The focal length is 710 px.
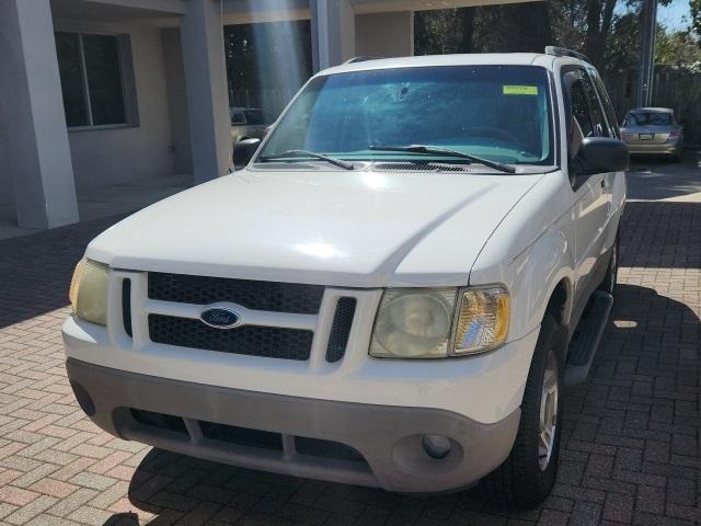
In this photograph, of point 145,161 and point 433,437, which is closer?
point 433,437

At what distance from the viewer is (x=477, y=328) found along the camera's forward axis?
2.51 m

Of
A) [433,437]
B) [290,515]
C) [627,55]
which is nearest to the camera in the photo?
[433,437]

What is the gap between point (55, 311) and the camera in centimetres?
632

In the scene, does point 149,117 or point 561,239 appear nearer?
point 561,239

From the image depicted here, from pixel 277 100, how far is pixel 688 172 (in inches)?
536

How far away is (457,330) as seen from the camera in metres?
2.49

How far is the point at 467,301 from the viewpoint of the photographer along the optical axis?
249 cm

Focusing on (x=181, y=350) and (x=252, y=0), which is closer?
(x=181, y=350)

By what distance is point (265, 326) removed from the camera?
8.43 ft

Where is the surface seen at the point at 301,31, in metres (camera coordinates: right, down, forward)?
(-1.90, -9.03, 27.86)

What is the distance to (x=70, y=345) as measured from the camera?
3.02 meters

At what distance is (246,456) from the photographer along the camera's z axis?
2.72m

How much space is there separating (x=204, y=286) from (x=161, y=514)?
120 cm

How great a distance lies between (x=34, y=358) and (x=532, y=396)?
3851 mm

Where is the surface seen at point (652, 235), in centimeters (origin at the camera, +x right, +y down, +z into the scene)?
(372, -34, 881)

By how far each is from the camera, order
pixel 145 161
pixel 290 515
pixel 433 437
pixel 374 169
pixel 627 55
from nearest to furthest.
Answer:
1. pixel 433 437
2. pixel 290 515
3. pixel 374 169
4. pixel 145 161
5. pixel 627 55

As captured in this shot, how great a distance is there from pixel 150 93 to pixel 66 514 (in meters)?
14.1

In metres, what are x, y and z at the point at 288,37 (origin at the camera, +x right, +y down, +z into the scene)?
(-2.40, -8.71, 27.67)

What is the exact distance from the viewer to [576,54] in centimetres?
532

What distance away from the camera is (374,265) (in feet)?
8.19

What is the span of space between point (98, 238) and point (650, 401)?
10.4 feet

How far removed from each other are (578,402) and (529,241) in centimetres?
174
